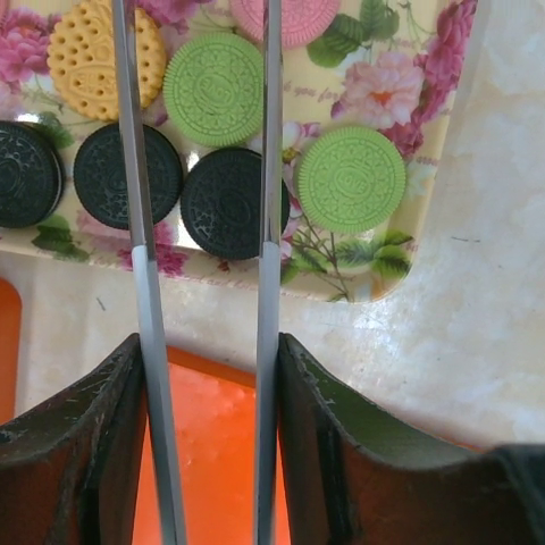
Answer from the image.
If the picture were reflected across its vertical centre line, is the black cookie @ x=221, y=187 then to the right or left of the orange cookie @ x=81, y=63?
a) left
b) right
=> a)
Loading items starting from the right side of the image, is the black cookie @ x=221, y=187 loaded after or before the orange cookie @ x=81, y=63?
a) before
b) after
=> a)
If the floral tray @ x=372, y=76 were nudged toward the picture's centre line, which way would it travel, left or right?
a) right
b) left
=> b)
